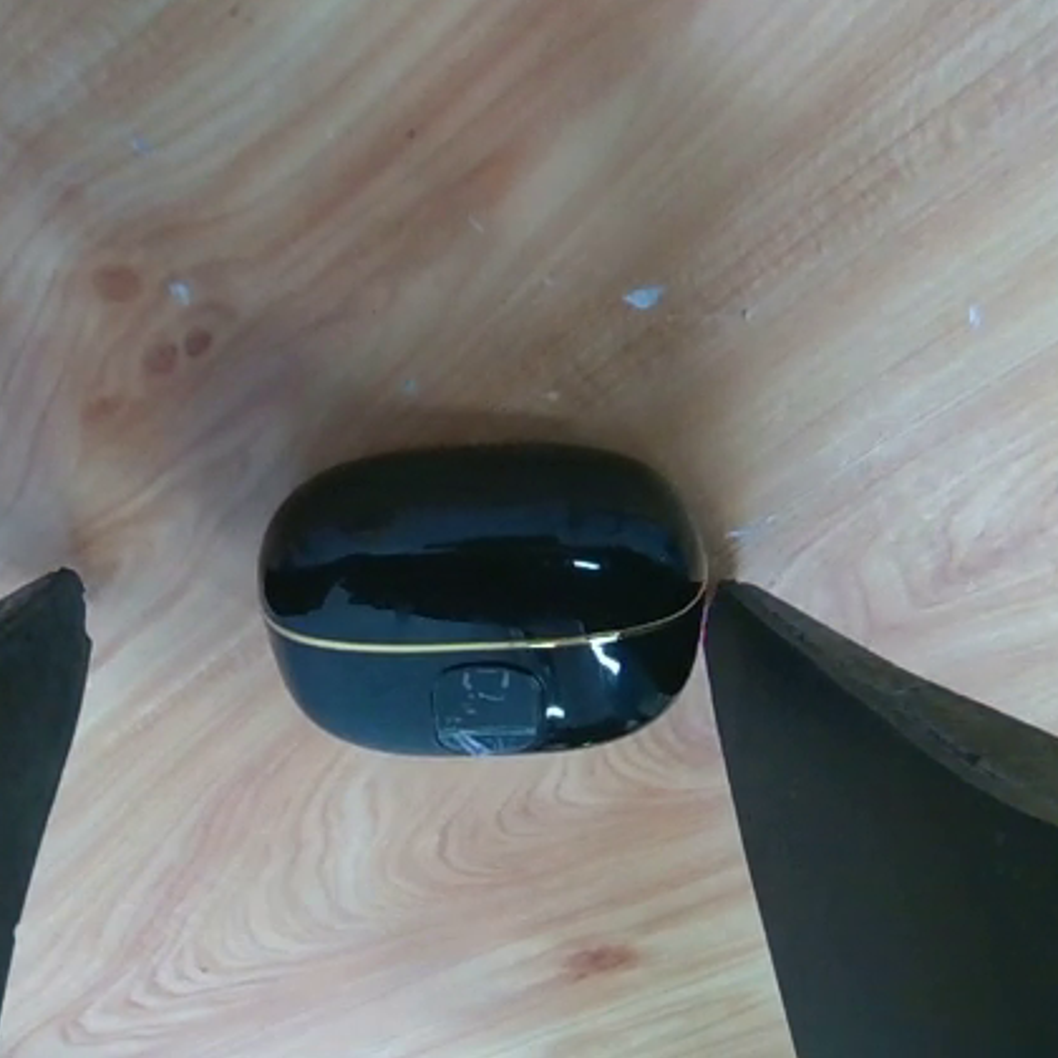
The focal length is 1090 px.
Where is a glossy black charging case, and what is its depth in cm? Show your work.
Location: (484, 568)
Opposite edges: (266, 610), (707, 589)
Size in the image = √((707 - 266)² + (610 - 589)²) = 441 px
Actual size ≈ 5.3 cm
Distance = focal length · actual size / size in the image = 1090 · 5.3 / 441 = 13.1 cm
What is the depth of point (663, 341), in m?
0.12
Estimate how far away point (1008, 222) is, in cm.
11.2
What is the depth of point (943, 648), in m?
0.16
